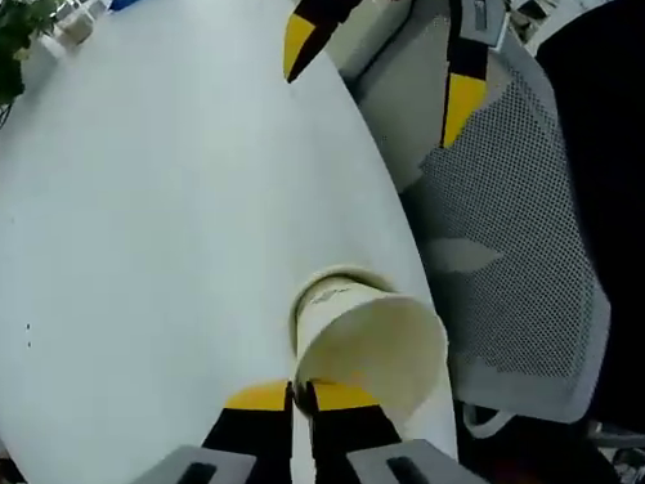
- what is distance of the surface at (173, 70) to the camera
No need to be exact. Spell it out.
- Eleven inches
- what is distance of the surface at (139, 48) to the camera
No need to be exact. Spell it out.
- Twelve inches
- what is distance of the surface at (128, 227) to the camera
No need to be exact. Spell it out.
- Ten inches
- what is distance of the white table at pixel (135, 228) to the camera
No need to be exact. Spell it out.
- Ten inches
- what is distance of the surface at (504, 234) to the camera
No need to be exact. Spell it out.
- Nine inches
